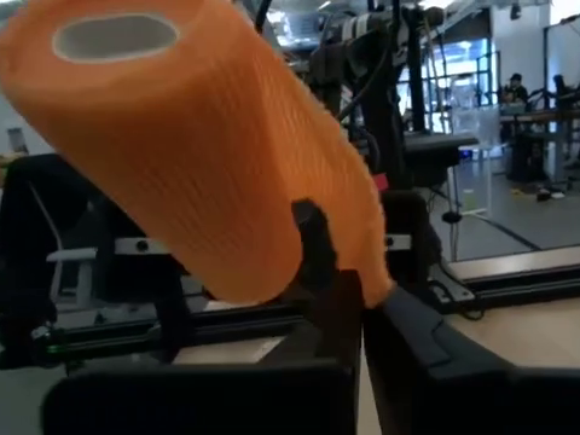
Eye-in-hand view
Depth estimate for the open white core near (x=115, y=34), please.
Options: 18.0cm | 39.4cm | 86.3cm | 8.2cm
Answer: 8.2cm
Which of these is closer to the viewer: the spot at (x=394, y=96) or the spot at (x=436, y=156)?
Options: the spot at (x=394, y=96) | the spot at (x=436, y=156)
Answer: the spot at (x=394, y=96)
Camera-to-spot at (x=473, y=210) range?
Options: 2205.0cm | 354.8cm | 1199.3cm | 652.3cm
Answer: 354.8cm
